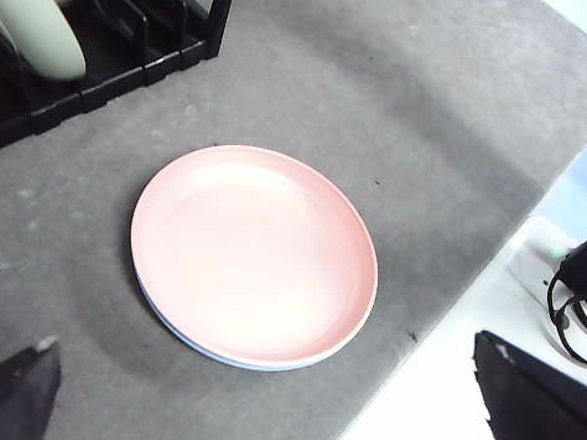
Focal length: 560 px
(1) Which half of the picture would contain the part of the rack at (146, 30), left or right, after a flip that keeps the left and right edges where they are?
Solution: left
(2) Which side of the image, right or left, is farther from the green plate at (24, 4)?
Solution: right
(3) If the hand sits mid-frame, which side of it, right or left, has less room to spare because of the rack at (146, 30)?
Solution: left
